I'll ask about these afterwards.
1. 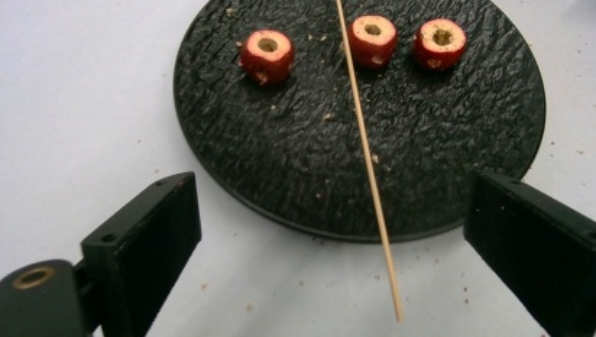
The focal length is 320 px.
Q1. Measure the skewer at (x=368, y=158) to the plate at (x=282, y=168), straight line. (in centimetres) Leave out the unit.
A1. 4.4

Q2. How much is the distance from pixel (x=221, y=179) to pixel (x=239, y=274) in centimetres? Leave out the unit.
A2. 4.7

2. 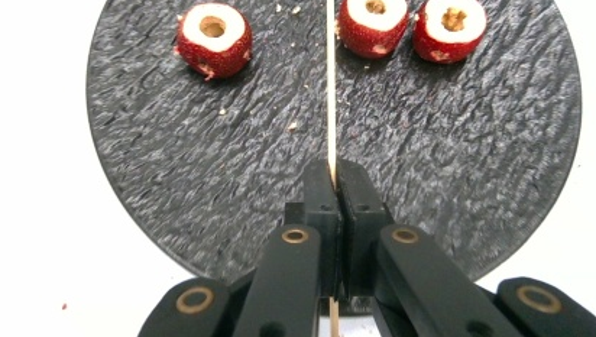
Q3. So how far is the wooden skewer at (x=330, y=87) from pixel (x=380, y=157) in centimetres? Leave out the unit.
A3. 3.8

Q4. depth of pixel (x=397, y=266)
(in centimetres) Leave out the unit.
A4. 6.1

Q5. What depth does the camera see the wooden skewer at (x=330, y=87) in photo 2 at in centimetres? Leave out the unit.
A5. 14.1

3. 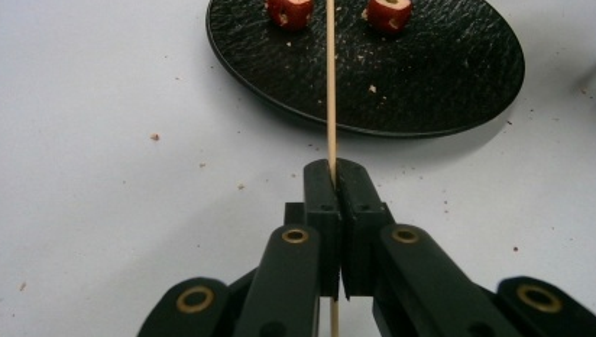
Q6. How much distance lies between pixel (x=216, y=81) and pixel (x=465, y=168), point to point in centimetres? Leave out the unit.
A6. 15.5

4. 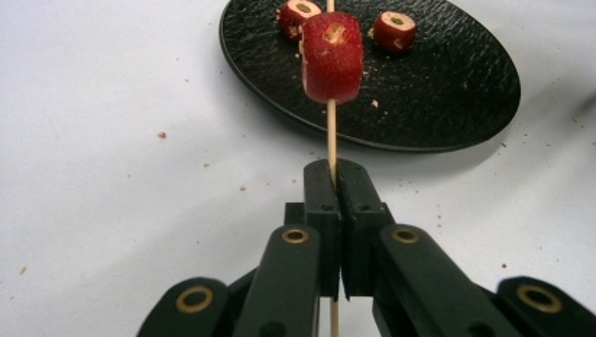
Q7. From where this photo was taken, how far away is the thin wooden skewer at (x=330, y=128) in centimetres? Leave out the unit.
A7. 10.4

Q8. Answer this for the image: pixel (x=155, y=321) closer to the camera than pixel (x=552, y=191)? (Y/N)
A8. Y.

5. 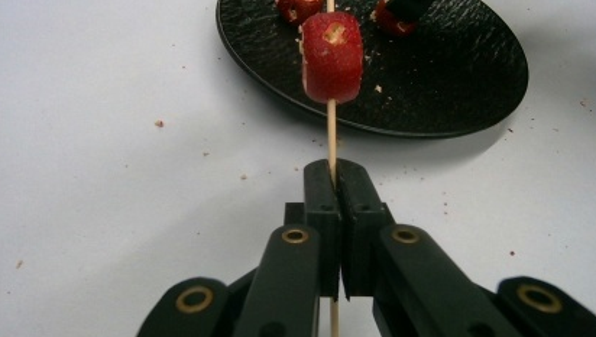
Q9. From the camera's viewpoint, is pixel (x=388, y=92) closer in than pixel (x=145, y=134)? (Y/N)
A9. N.

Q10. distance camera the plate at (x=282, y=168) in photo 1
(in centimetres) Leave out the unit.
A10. 16.0

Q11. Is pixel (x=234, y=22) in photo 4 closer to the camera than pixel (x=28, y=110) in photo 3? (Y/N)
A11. N.

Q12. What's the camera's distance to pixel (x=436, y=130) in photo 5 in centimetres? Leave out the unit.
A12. 15.7

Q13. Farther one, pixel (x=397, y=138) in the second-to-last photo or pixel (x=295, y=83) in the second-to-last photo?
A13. pixel (x=295, y=83) in the second-to-last photo

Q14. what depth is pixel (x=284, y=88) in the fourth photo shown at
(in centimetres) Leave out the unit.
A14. 18.2

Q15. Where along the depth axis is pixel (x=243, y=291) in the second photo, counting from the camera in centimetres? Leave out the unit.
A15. 6.6

